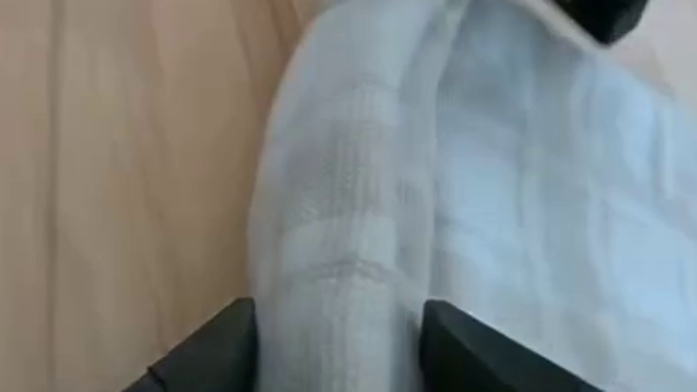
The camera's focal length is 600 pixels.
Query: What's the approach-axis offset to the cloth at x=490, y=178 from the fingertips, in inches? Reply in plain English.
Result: The fingertips would draw even with the cloth at x=490, y=178 after a forward move of 2.9 in.
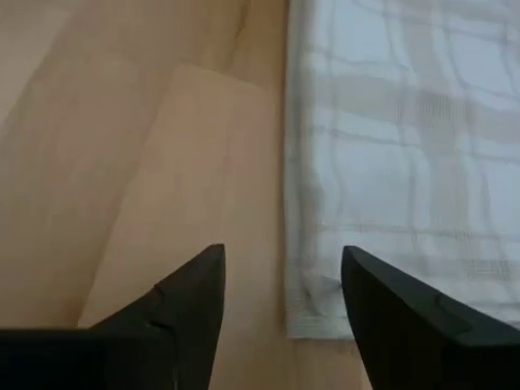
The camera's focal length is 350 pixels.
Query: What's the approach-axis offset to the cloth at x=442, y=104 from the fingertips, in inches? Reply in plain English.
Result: The fingertips would draw even with the cloth at x=442, y=104 after a forward move of 3.2 in.
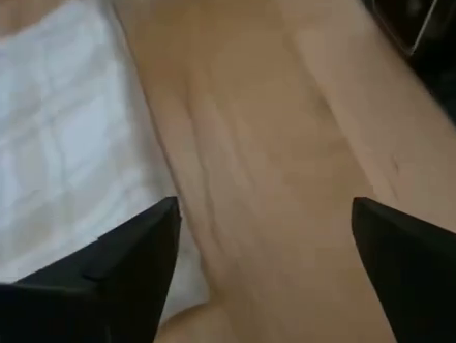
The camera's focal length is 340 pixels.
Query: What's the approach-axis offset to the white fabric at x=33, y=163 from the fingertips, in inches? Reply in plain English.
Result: The fingertips would draw even with the white fabric at x=33, y=163 after a forward move of 3.1 in.
